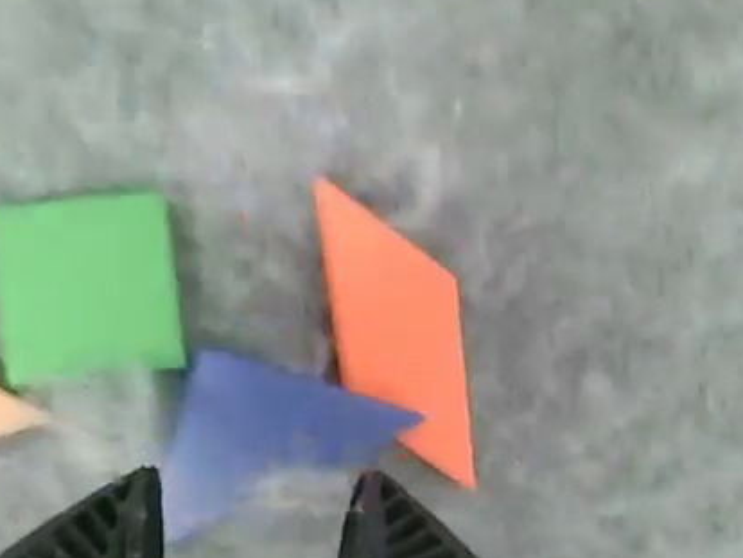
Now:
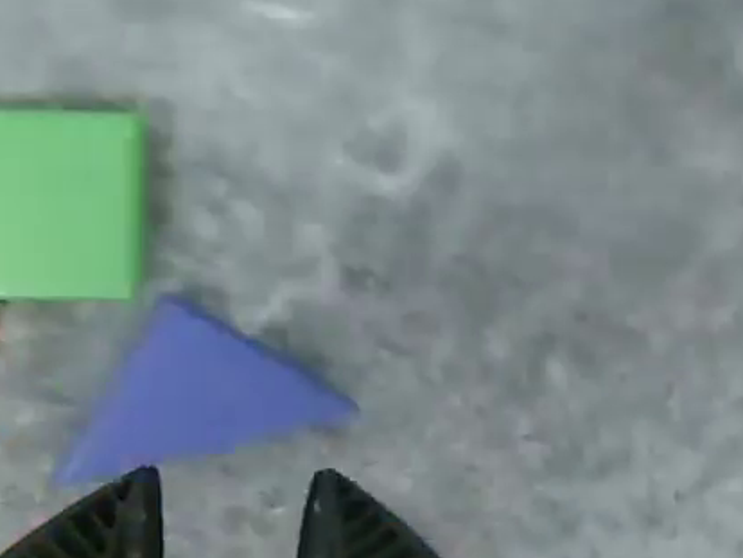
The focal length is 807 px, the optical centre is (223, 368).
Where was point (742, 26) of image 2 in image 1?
[696, 46]
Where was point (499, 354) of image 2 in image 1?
[537, 379]
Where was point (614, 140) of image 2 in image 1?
[603, 162]
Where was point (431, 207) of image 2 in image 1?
[446, 244]
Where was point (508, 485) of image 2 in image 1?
[569, 509]
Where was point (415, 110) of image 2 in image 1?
[416, 157]
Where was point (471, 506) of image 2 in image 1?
[536, 537]
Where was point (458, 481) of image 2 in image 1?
[519, 512]
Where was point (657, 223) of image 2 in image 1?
[658, 232]
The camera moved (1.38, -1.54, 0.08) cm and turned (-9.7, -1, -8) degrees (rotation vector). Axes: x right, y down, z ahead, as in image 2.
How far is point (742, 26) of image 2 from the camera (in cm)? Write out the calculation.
Match in image 1: (696, 46)
Lens distortion: small
Without the rotation = (696, 46) rotated by (9.7, 1, 8) degrees = (809, -50)
Disparity in y = -50 - 26 = -76 px
Pixels from centre = -50 - 368 = -418 px
Depth = (focal length * move down - pixels from centre * move ahead) / disparity = (807 * (-1.54) - (-418) * 0.08) / (-76) = (-1242.78 - (-33.44)) / (-76) = -1209.34 / (-76) = 15.9 cm
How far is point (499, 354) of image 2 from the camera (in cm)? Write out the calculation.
Match in image 1: (537, 379)
Lens distortion: small
Without the rotation = (537, 379) rotated by (9.7, 1, 8) degrees = (561, 287)
Disparity in y = 287 - 354 = -67 px
Pixels from centre = 287 - 368 = -81 px
Depth = (focal length * move down - pixels from centre * move ahead) / disparity = (807 * (-1.54) - (-81) * 0.08) / (-67) = (-1242.78 - (-6.48)) / (-67) = -1236.3 / (-67) = 18.5 cm
